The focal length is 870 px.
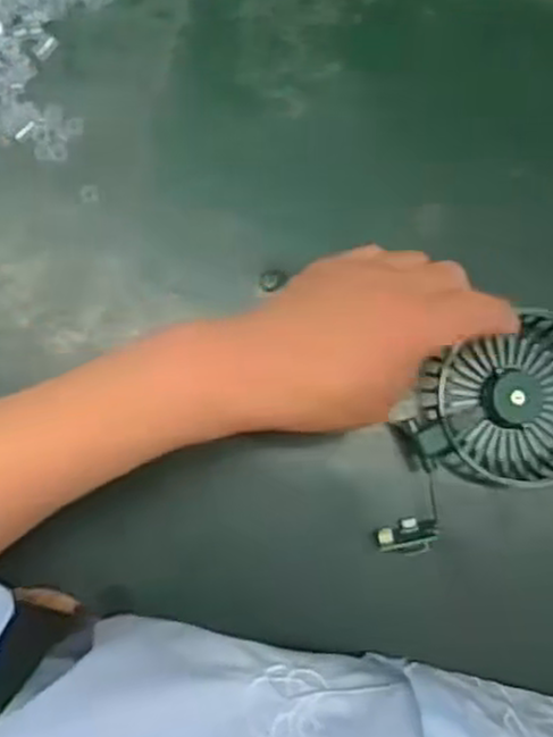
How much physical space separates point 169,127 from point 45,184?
7.4cm

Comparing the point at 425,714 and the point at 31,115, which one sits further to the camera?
the point at 31,115

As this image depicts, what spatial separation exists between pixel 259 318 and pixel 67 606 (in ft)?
0.614

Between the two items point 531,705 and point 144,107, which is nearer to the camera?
point 531,705

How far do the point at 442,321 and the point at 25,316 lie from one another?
22.4 cm

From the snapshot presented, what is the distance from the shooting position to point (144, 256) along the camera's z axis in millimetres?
476

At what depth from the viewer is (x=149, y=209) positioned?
0.476m

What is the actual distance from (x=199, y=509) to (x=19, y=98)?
0.242 meters

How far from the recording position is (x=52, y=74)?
0.477 meters

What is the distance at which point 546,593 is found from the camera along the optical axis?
18.14 inches

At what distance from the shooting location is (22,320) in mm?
475

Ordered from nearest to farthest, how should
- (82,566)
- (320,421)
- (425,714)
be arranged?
(425,714), (320,421), (82,566)

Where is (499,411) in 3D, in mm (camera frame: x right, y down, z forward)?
(117, 22, 456)

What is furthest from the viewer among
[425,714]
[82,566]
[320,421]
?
[82,566]

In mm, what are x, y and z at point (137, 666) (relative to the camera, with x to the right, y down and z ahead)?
(-51, 111, 330)

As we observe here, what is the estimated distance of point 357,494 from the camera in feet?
1.535

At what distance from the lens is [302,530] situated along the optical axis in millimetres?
470

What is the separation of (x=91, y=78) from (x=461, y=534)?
0.320 metres

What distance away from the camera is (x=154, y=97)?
1.567 ft

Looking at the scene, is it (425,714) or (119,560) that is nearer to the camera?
(425,714)

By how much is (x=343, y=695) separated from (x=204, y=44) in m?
0.343

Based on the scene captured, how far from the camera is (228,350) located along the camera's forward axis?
0.388 metres

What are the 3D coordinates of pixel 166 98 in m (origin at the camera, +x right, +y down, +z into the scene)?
(-0.060, -0.148, 0.478)
